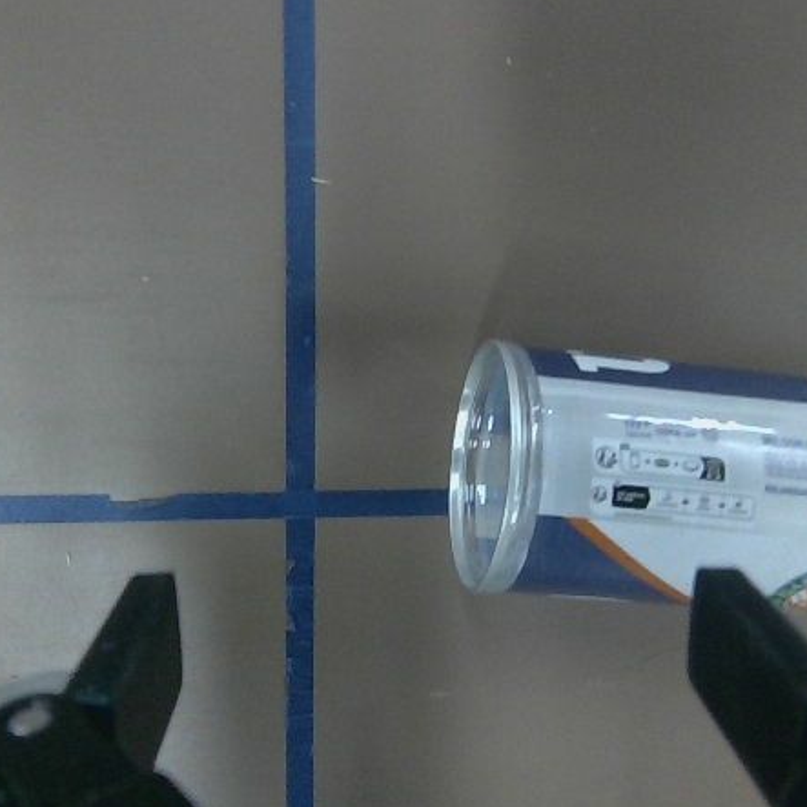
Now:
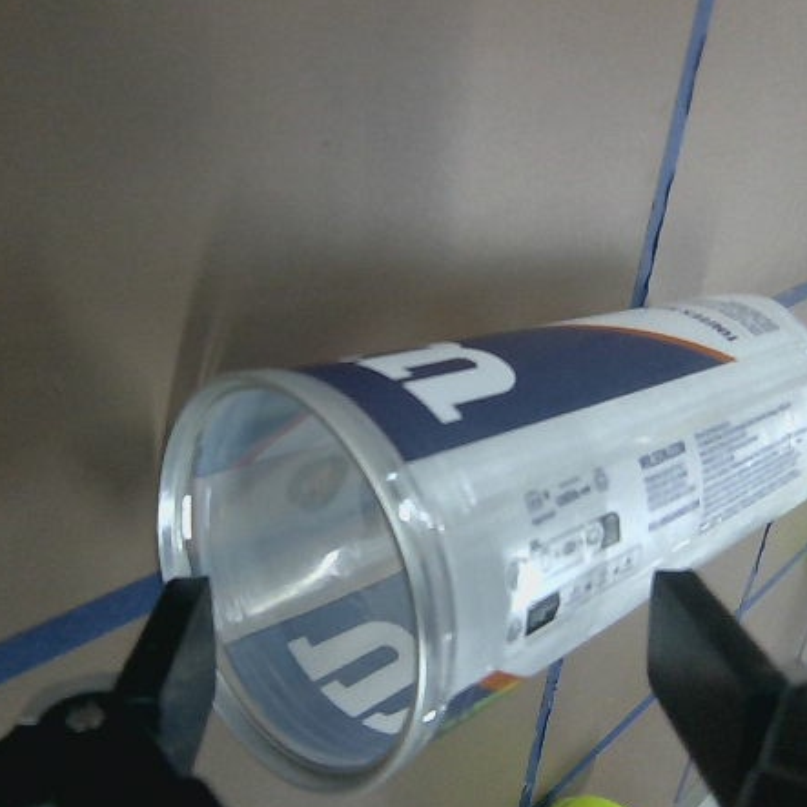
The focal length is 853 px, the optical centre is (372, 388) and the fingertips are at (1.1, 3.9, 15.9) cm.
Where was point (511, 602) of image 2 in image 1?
[596, 473]
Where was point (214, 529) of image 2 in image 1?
[489, 449]
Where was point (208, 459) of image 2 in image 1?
[489, 405]
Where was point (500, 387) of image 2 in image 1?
[647, 369]
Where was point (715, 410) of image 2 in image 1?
out of view
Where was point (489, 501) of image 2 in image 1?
[591, 410]
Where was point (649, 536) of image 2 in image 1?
[765, 494]
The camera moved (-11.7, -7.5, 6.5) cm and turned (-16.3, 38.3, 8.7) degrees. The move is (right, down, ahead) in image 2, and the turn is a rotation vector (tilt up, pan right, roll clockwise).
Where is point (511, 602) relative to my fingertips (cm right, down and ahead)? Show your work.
Match in image 1: (596, 473)
Lens distortion: small
Without the rotation = (596, 473) rotated by (16.3, -38.3, -8.7) degrees = (-13, 227)
Parallax in x = -13 - 511 = -524 px
Pixels from centre = -13 - 372 = -385 px
Depth = (focal length * move right - pixels from centre * move ahead) / parallax = (853 * (-11.7) - (-385) * 6.5) / (-524) = (-9980.1 - (-2502.5)) / (-524) = -7477.6 / (-524) = 14.3 cm
Right of the camera = (x - centre x) * depth / focal length = (511 - 372) * 14.3 / 853 = 2.3 cm
Down from the camera = (y - centre y) * depth / focal length = (602 - 388) * 14.3 / 853 = 3.6 cm
From the fingertips = (right, down, depth) - fingertips = (2.3, 3.6, 14.3) - (1.1, 3.9, 15.9) = (1.2, -0.3, -1.6) cm
Would the fingertips close on that exact spot? yes
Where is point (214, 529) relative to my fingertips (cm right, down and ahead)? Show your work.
Match in image 1: (489, 449)
Lens distortion: small
Without the rotation = (489, 449) rotated by (16.3, -38.3, -8.7) degrees = (-149, 213)
Parallax in x = -149 - 214 = -363 px
Pixels from centre = -149 - 372 = -521 px
Depth = (focal length * move right - pixels from centre * move ahead) / parallax = (853 * (-11.7) - (-521) * 6.5) / (-363) = (-9980.1 - (-3386.5)) / (-363) = -6593.6 / (-363) = 18.2 cm
Right of the camera = (x - centre x) * depth / focal length = (214 - 372) * 18.2 / 853 = -3.4 cm
Down from the camera = (y - centre y) * depth / focal length = (529 - 388) * 18.2 / 853 = 3.0 cm
From the fingertips = (right, down, depth) - fingertips = (-3.4, 3.0, 18.2) - (1.1, 3.9, 15.9) = (-4.5, -0.9, 2.3) cm
Would the fingertips close on that exact spot? no
